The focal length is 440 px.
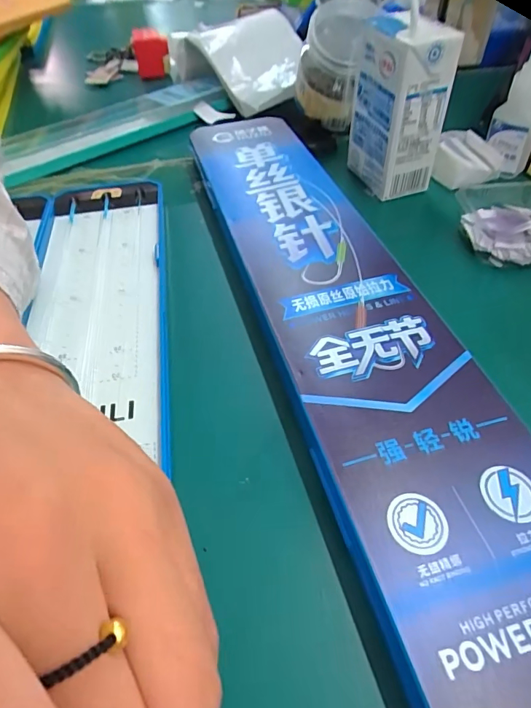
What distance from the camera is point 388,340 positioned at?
0.729ft

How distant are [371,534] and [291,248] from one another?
17.8cm

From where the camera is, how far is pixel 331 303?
0.24m

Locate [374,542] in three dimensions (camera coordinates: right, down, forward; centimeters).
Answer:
(3.9, 6.7, 15.8)

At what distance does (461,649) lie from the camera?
5.39 inches

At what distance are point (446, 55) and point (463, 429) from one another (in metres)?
0.25

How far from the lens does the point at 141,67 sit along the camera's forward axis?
0.64 meters

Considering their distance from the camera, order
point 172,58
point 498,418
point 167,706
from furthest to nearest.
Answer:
point 172,58 > point 498,418 > point 167,706

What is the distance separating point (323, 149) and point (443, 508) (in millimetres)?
387

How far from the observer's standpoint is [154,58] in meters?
0.60

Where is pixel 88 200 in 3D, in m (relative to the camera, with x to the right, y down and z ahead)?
(-0.143, -0.124, 0.354)

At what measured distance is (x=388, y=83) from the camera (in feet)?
1.00

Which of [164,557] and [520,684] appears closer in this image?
[164,557]

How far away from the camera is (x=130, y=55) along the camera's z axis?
62.1 cm

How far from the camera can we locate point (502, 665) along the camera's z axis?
0.13 metres

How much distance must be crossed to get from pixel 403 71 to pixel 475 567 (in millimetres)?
295

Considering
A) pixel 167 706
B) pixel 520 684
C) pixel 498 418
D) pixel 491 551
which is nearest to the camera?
pixel 167 706

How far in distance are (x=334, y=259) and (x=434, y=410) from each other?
0.11 metres

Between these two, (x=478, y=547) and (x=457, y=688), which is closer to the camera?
(x=457, y=688)

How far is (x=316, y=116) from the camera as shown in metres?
0.42

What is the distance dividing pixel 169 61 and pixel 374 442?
0.62 metres

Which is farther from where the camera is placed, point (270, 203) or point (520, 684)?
point (270, 203)

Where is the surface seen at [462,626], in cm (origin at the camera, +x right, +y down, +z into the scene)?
(6.2, 8.6, 14.0)
